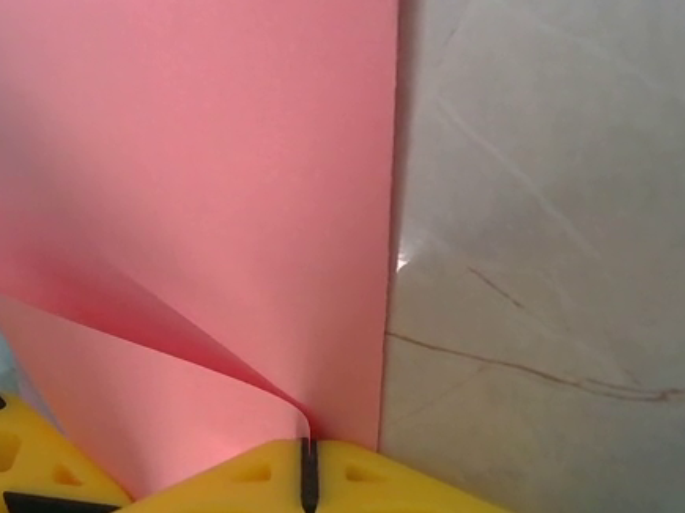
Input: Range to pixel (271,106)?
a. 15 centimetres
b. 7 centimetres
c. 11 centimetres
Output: b
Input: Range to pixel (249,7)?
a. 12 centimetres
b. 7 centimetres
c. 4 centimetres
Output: b
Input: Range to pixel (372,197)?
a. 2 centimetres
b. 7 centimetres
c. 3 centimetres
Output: b
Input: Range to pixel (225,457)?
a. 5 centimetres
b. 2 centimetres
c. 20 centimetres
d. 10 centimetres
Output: d
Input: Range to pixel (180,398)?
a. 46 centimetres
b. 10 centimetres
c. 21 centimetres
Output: b
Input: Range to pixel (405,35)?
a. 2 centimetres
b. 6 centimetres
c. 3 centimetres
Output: b
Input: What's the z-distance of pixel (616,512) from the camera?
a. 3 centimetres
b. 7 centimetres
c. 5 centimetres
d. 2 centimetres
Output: b
